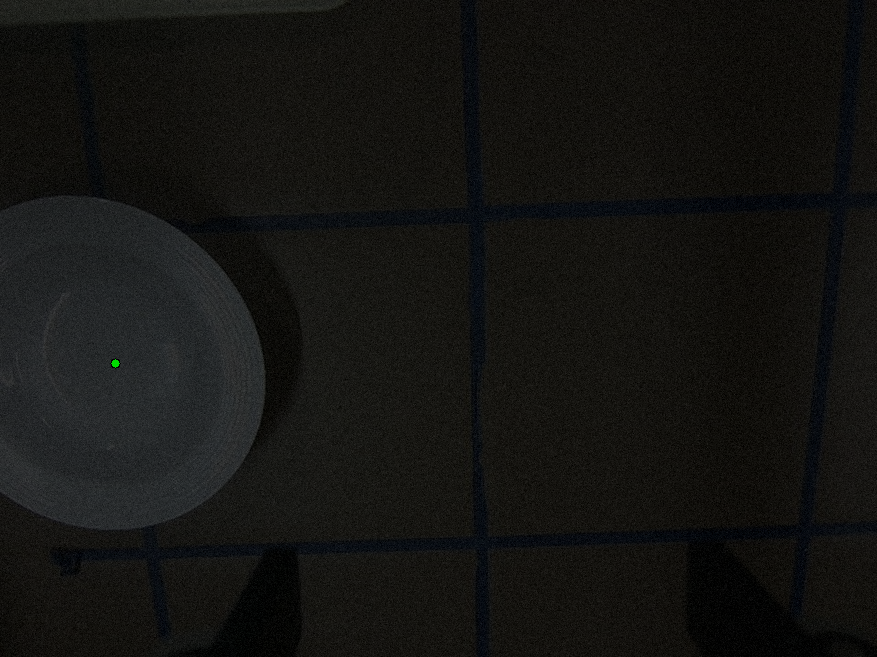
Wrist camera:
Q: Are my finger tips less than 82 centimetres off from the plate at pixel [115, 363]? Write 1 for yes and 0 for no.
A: 1
